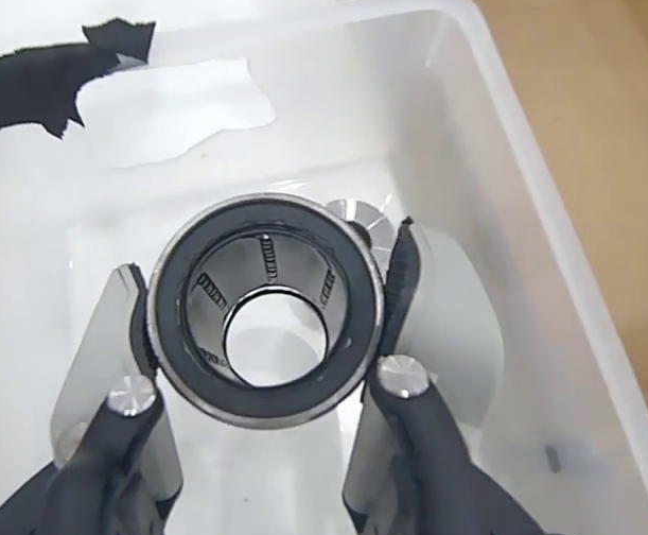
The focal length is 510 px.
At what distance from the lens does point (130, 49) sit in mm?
165

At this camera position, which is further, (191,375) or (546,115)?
(546,115)

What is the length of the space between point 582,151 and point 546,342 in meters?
0.152

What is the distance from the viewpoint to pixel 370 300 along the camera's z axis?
107 mm

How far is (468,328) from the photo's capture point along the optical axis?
100 mm

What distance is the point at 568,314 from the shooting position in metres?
0.148

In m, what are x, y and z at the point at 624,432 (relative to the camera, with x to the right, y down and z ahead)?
(0.077, 0.042, 0.134)

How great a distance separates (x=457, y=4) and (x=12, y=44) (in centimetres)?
26.1

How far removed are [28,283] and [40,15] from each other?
0.589 feet

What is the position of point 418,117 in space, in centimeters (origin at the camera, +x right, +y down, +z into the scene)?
(3.9, -6.5, 22.1)

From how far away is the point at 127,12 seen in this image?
295 millimetres

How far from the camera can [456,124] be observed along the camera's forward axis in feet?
0.633

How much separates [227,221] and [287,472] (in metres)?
0.142

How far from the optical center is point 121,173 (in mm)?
222

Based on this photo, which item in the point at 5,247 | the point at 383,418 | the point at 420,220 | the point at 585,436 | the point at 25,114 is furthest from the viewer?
the point at 420,220

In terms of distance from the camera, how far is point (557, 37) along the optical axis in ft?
0.967

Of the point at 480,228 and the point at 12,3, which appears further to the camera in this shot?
the point at 12,3

